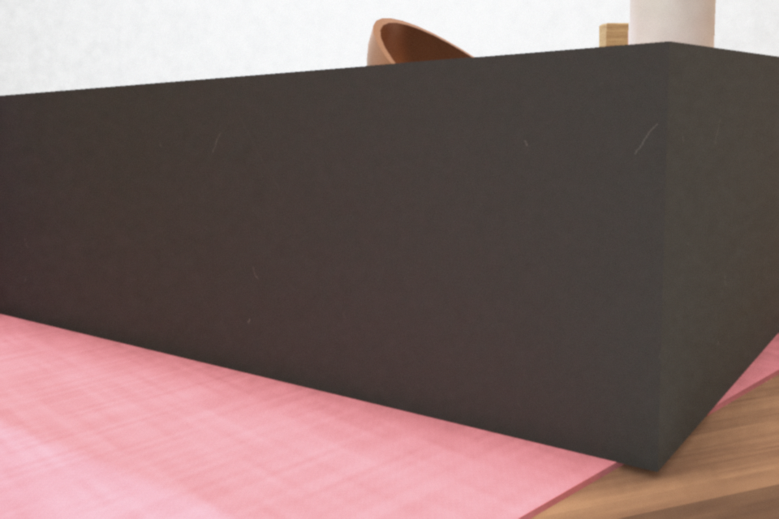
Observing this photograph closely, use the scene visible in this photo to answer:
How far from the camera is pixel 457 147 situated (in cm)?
15.6

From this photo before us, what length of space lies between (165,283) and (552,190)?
0.394 ft

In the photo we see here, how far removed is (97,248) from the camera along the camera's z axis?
23.6 centimetres

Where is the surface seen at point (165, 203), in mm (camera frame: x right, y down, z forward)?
(-60, -15, 213)

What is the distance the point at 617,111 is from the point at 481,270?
1.60 inches

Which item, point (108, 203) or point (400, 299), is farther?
point (108, 203)

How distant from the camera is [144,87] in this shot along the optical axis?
21.0 centimetres

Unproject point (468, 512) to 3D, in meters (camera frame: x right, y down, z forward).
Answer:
(0.013, 0.042, 0.131)

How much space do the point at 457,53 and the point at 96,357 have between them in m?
0.187

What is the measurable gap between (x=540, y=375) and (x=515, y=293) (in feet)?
0.054

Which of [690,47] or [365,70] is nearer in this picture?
[690,47]

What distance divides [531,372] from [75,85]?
4.428 m

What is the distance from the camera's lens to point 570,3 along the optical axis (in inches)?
138.13

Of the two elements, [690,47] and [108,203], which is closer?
[690,47]

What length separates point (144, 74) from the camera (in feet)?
13.262

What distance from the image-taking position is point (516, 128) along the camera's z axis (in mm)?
147

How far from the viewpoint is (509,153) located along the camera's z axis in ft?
0.489

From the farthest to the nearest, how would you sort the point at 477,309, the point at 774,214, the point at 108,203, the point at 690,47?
the point at 108,203
the point at 774,214
the point at 477,309
the point at 690,47

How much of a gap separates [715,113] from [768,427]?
2.57 inches

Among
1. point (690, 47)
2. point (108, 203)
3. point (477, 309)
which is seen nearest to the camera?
point (690, 47)

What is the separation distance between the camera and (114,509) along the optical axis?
0.136 m

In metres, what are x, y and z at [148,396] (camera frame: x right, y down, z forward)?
(-0.058, 0.033, 0.191)

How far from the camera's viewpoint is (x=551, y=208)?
0.146m
